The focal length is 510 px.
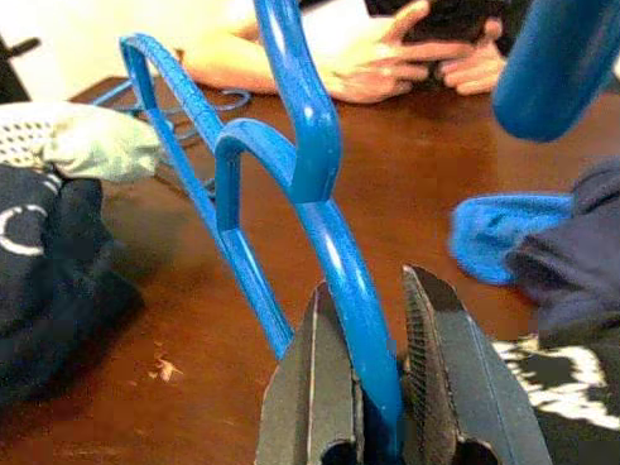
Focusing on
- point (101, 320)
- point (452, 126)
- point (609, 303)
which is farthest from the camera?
point (452, 126)

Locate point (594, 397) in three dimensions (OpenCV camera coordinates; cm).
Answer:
(10.1, 5.9, 17.9)

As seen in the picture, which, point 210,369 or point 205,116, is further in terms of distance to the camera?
point 210,369

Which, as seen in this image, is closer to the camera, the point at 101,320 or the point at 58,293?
the point at 58,293

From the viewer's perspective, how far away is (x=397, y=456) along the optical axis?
8.0cm

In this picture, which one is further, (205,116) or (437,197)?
(437,197)

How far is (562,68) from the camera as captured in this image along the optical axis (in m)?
0.064

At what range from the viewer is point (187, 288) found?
0.389 m

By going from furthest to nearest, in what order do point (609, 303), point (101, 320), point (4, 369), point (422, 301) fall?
1. point (101, 320)
2. point (4, 369)
3. point (609, 303)
4. point (422, 301)

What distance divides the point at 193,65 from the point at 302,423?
2.243ft

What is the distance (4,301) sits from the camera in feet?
0.948

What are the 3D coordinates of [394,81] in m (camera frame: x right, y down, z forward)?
(0.093, -0.166, 0.551)

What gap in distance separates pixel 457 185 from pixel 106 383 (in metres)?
0.302

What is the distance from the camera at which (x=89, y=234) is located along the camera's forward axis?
13.70 inches

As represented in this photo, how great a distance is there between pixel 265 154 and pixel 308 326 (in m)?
0.030

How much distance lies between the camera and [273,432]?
2.76 inches

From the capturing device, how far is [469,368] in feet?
0.246

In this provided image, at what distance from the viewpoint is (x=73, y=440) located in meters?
0.311

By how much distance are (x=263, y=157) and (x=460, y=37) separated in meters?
0.491

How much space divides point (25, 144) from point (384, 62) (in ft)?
1.185

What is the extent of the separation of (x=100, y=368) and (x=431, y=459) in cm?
32.2

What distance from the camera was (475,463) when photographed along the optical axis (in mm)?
66

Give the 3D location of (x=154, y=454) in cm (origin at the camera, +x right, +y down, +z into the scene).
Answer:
(-8.4, 12.1, 28.7)
